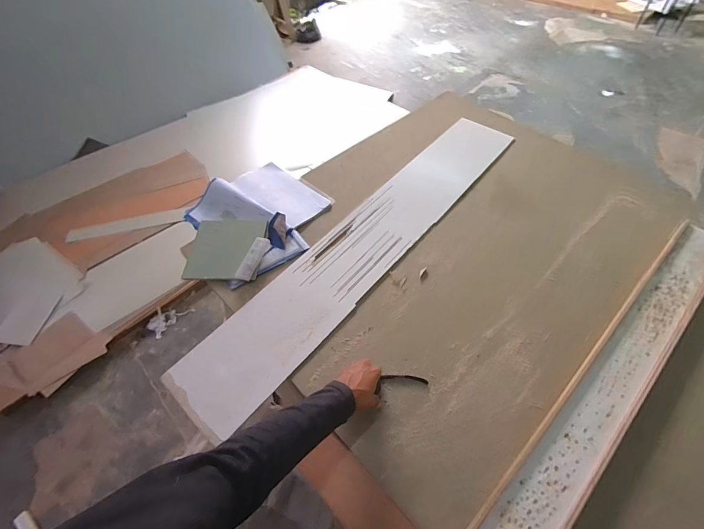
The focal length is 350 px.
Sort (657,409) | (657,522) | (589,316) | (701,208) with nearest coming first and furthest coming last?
(657,522), (657,409), (589,316), (701,208)

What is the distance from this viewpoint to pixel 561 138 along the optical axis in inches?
94.18

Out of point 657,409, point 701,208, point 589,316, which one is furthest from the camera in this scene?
point 701,208

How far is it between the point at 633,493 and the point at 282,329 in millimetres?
740

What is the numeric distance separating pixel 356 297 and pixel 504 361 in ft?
1.199

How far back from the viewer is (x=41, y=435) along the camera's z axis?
141.3cm

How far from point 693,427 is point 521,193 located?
680 mm

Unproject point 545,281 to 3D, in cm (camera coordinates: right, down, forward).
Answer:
(48.8, 4.3, 87.4)

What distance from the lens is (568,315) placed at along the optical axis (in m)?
0.815

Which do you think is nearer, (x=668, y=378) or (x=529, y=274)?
(x=668, y=378)

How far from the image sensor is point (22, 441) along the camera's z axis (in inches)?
55.76

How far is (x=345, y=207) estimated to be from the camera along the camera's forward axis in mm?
1066

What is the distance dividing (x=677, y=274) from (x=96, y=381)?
2075mm

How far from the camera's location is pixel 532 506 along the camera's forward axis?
58.0 centimetres

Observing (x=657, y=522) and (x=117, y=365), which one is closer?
(x=657, y=522)

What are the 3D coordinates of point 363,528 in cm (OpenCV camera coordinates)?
(2.1, 46.6, 59.6)

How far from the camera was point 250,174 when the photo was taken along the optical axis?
45.29 inches

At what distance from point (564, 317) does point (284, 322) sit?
2.170ft

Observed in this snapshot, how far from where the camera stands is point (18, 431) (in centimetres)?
141.9

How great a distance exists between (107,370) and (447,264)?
1.539 meters

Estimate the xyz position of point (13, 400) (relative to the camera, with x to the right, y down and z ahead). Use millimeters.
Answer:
(-1435, 576, 1449)

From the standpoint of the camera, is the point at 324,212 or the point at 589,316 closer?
the point at 589,316

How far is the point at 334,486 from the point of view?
2.021ft
